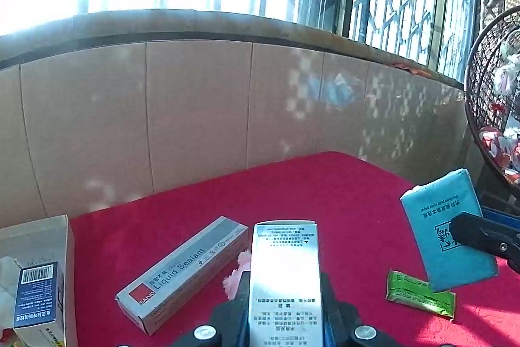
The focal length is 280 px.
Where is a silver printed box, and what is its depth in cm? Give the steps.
Pixel: (285, 307)
Endpoints: (248, 313), (322, 313)
Span in the image = 322 - 248 = 74 px
True span ≈ 2.4 cm
Distance from the camera = focal length * true span / span in the image = 280 * 2.4 / 74 = 9.1 cm
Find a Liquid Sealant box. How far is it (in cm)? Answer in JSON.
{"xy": [179, 275], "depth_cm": 25.8}
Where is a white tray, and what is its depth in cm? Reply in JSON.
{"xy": [68, 261], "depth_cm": 23.7}
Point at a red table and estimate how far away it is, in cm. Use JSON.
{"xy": [333, 194], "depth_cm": 49.3}
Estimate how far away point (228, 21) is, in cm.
42.9
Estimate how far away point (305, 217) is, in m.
0.421
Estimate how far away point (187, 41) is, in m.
0.366
